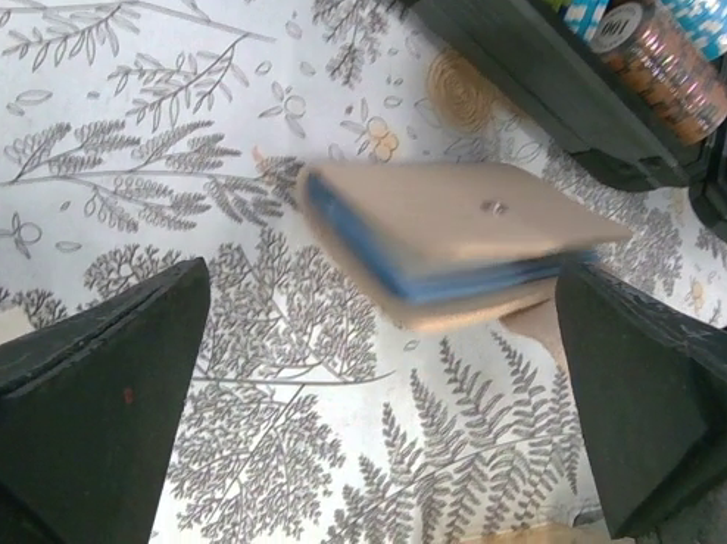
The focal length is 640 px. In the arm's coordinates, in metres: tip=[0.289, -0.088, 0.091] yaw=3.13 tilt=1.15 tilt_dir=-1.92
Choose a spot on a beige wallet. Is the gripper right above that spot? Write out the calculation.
Beige wallet: pixel (454, 213)
Going straight down, the gripper lands at: (243, 284)
Offset right in the image ≈ 0.049 m
Offset up in the image ≈ 0.023 m
Image right, in the arm's axes = (cos(yaw), sin(yaw)) = (cos(3.13), sin(3.13)) = (-1.000, 0.012)
Image up, in the arm's axes = (-sin(yaw), cos(yaw)) = (-0.012, -1.000)
Move = offset right · image right + offset up · image up = 0.049 · (-1.000, 0.012) + 0.023 · (-0.012, -1.000) = (-0.049, -0.022) m
New position = tip + move = (0.289, -0.088) + (-0.049, -0.022) = (0.240, -0.110) m
Length of the move = √((-0.049)² + (-0.022)²) = 0.054 m
Lined up (within 0.02 m)? 0.054 ≥ 0.02, so no
